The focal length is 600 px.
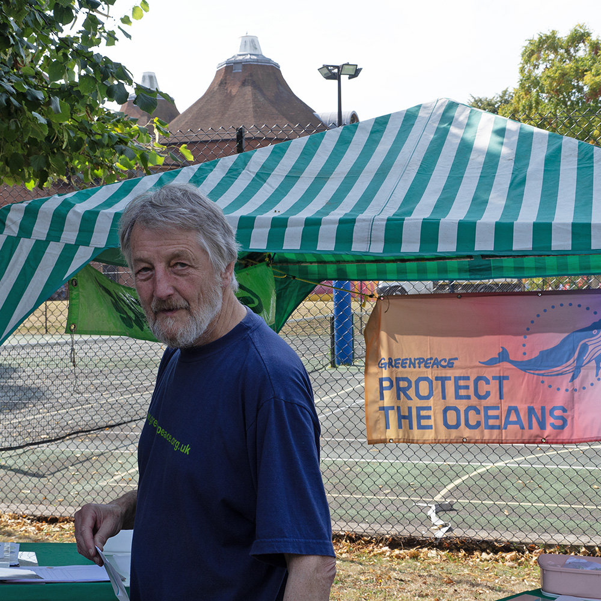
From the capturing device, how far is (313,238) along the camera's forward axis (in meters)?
2.75

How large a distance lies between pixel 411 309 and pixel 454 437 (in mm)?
815

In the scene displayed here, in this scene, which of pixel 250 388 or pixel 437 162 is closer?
pixel 250 388

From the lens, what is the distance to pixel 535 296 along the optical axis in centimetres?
355

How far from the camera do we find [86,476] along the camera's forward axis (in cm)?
699

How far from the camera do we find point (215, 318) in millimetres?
1518

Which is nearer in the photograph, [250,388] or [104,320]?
[250,388]

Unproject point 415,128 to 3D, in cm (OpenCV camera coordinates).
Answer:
(67, -100, 351)

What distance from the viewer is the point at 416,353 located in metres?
3.74

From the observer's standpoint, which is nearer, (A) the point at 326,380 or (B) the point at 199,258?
(B) the point at 199,258

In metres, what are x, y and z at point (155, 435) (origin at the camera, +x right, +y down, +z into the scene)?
(-0.38, 0.36, 1.59)

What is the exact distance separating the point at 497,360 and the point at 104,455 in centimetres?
592

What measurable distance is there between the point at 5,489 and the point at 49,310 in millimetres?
22944

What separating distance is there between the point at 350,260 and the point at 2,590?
2672 mm

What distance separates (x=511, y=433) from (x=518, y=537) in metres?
1.96

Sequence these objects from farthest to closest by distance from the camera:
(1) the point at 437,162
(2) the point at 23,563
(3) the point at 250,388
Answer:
(1) the point at 437,162
(2) the point at 23,563
(3) the point at 250,388

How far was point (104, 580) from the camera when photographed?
99.0 inches

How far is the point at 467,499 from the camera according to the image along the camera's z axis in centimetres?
615

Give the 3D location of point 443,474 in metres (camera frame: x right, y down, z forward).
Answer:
(1.65, 2.00, 6.97)

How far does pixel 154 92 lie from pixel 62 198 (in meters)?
1.40

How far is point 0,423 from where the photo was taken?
400 inches

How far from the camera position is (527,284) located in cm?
636

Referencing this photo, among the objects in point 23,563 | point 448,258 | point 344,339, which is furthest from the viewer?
point 344,339
